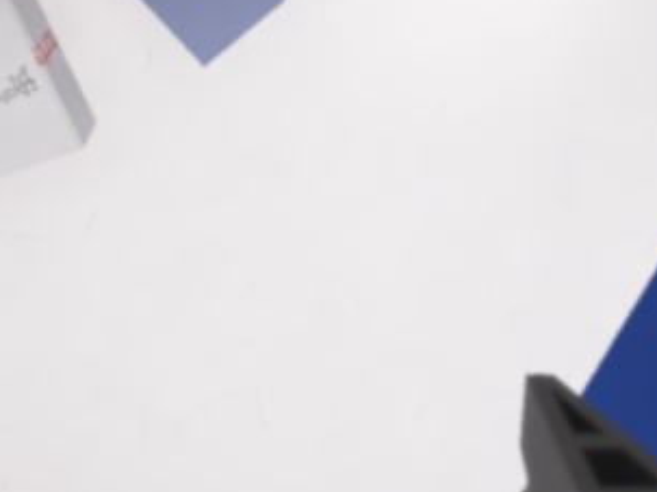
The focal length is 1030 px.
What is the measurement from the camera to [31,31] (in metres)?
0.333

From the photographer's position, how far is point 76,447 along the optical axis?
1.439ft

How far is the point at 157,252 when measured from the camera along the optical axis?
395mm

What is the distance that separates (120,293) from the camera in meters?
0.404

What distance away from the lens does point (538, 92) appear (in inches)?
14.45

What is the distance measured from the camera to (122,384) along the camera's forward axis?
1.391 ft

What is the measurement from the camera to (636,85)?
1.202ft

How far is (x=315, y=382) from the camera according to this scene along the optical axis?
425 mm

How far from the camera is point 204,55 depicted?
1.060 ft
